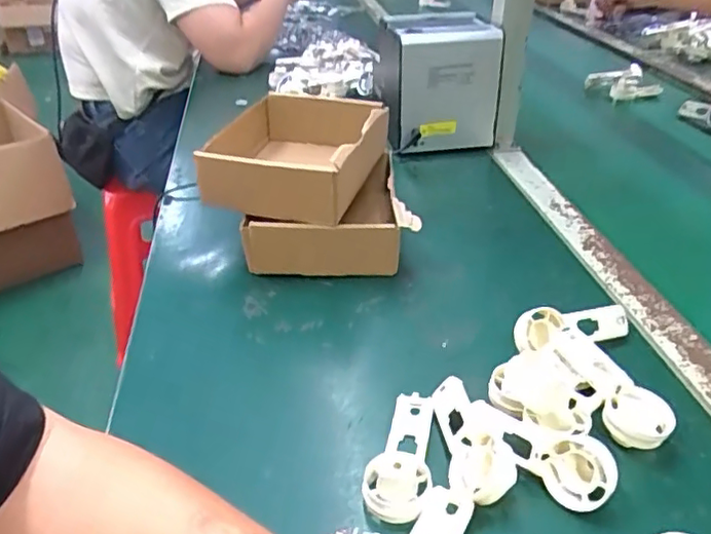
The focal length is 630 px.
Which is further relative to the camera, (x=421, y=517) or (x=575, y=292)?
(x=575, y=292)

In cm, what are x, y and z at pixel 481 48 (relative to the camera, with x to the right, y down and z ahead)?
(14.8, -25.8, 74.1)

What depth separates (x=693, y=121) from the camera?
95.5 centimetres

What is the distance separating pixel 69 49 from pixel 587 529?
3.883ft

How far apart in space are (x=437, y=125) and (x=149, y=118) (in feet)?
2.217

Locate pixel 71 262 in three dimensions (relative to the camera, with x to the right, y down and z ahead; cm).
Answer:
(-85.0, -1.4, 188.0)

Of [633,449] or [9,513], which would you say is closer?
[9,513]

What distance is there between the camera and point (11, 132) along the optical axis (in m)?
1.802

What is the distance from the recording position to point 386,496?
0.357 meters

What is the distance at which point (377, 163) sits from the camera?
66.1 centimetres

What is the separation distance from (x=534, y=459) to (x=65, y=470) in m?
0.255

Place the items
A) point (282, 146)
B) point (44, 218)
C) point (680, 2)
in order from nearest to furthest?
point (282, 146) → point (680, 2) → point (44, 218)

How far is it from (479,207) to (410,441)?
355 mm

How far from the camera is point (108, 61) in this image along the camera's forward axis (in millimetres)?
1146

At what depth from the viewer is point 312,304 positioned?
535 mm

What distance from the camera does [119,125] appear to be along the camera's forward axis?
1216mm

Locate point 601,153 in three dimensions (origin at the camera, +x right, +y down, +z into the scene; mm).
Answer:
(343, -158, 874)

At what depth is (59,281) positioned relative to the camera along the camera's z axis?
6.221ft

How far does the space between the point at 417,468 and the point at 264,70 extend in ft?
2.815

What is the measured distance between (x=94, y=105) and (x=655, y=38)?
1.164 meters

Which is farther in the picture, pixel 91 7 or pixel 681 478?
pixel 91 7

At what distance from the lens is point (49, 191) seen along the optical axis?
174.6 cm

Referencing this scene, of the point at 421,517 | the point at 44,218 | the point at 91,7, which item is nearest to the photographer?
the point at 421,517
